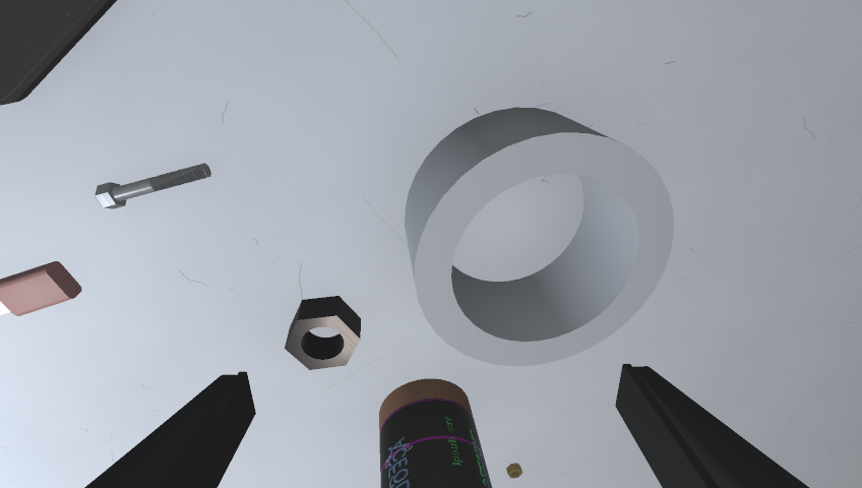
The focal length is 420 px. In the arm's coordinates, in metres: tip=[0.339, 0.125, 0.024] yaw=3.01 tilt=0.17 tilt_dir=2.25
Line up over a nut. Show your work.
Nut: at (319, 346)
Where the gripper would land: (403, 218)
Gap right in the image ≈ -0.048 m
Gap up in the image ≈ -0.067 m
Image right, in the arm's axes = (cos(yaw), sin(yaw)) = (cos(3.01), sin(3.01)) = (-0.991, 0.131)
Image up, in the arm's axes = (-sin(yaw), cos(yaw)) = (-0.131, -0.991)
Move = gap right * image right + gap up * image up = -0.048 * (-0.991, 0.131) + (-0.067) * (-0.131, -0.991) = (0.056, 0.060) m
Goal = tip + move = (0.339, 0.125) + (0.056, 0.060) = (0.395, 0.185) m
Length of the move = sqrt(0.056^2 + 0.060^2) = 0.082 m
Lined up already (within 0.02 m)? 0.082 >= 0.02, so no
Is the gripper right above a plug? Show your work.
Plug: at (37, 289)
Where the gripper would land: (403, 218)
Gap right in the image ≈ -0.161 m
Gap up in the image ≈ -0.017 m
Image right, in the arm's axes = (cos(yaw), sin(yaw)) = (cos(3.01), sin(3.01)) = (-0.991, 0.131)
Image up, in the arm's axes = (-sin(yaw), cos(yaw)) = (-0.131, -0.991)
Move = gap right * image right + gap up * image up = -0.161 * (-0.991, 0.131) + (-0.017) * (-0.131, -0.991) = (0.162, -0.004) m
Goal = tip + move = (0.339, 0.125) + (0.162, -0.004) = (0.501, 0.121) m
Length of the move = sqrt(0.162^2 + (-0.004)^2) = 0.162 m
Lined up (within 0.02 m)? 0.162 >= 0.02, so no
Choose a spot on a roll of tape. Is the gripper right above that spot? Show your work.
Roll of tape: at (568, 286)
Where the gripper would land: (403, 218)
Gap right in the image ≈ 0.077 m
Gap up in the image ≈ -0.032 m
Image right, in the arm's axes = (cos(yaw), sin(yaw)) = (cos(3.01), sin(3.01)) = (-0.991, 0.131)
Image up, in the arm's axes = (-sin(yaw), cos(yaw)) = (-0.131, -0.991)
Move = gap right * image right + gap up * image up = 0.077 * (-0.991, 0.131) + (-0.032) * (-0.131, -0.991) = (-0.072, 0.042) m
Goal = tip + move = (0.339, 0.125) + (-0.072, 0.042) = (0.267, 0.167) m
Length of the move = sqrt((-0.072)^2 + 0.042^2) = 0.083 m
Lined up (within 0.02 m)? 0.083 >= 0.02, so no
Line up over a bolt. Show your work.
Bolt: at (148, 185)
Where the gripper would land: (403, 218)
Gap right in the image ≈ -0.103 m
Gap up in the image ≈ 0.026 m
Image right, in the arm's axes = (cos(yaw), sin(yaw)) = (cos(3.01), sin(3.01)) = (-0.991, 0.131)
Image up, in the arm's axes = (-sin(yaw), cos(yaw)) = (-0.131, -0.991)
Move = gap right * image right + gap up * image up = -0.103 * (-0.991, 0.131) + 0.026 * (-0.131, -0.991) = (0.099, -0.039) m
Goal = tip + move = (0.339, 0.125) + (0.099, -0.039) = (0.438, 0.086) m
Length of the move = sqrt(0.099^2 + (-0.039)^2) = 0.106 m
Lined up already (within 0.02 m)? 0.106 >= 0.02, so no
